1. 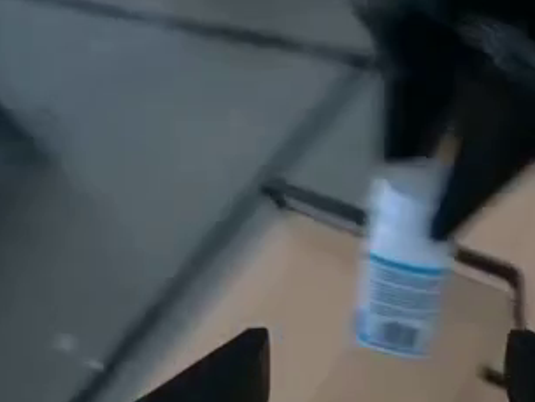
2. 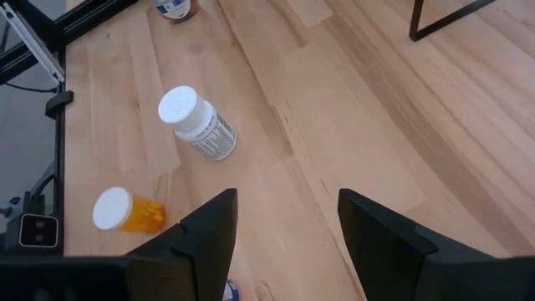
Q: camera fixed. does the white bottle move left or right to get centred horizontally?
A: right
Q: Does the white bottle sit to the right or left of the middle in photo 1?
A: right
